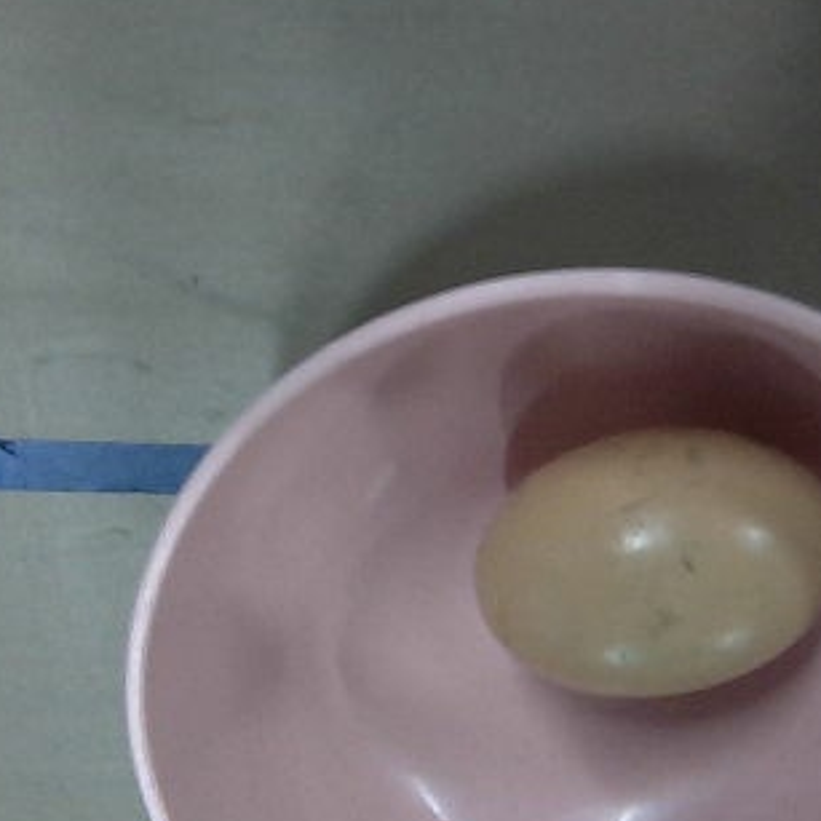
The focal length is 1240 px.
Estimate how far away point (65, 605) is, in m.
0.239
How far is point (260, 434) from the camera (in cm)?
16.8
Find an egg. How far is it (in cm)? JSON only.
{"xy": [661, 557], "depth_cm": 19.4}
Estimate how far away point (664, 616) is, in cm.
19.4
